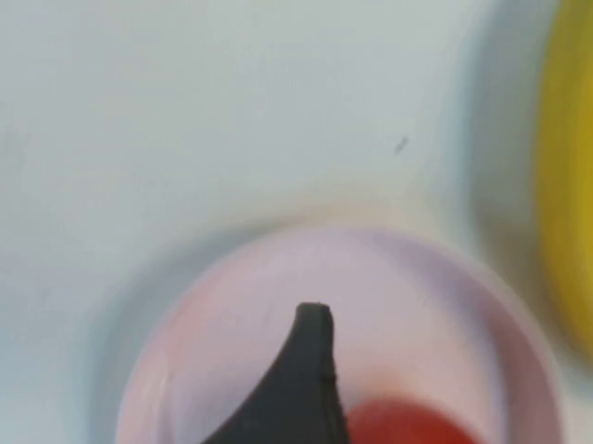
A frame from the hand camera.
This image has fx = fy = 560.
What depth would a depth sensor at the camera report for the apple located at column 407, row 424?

roughly 24.2 centimetres

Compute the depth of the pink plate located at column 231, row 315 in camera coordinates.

roughly 25.1 centimetres

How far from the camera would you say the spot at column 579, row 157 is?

roughly 20.4 centimetres

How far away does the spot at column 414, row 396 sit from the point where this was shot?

roughly 24.4 centimetres

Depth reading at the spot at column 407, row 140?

roughly 24.4 centimetres

